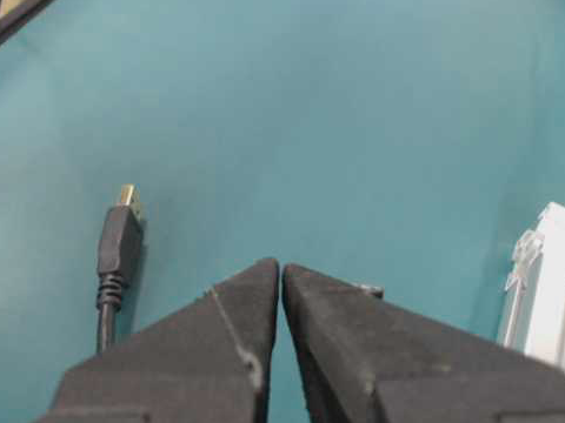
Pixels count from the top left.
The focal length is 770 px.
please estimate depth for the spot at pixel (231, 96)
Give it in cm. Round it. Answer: 31 centimetres
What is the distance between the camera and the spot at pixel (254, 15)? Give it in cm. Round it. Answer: 35 centimetres
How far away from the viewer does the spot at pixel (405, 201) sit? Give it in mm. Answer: 297 millimetres
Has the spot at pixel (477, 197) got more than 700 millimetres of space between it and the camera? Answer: no
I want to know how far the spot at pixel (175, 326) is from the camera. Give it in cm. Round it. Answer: 11 centimetres
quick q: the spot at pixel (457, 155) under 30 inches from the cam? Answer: yes
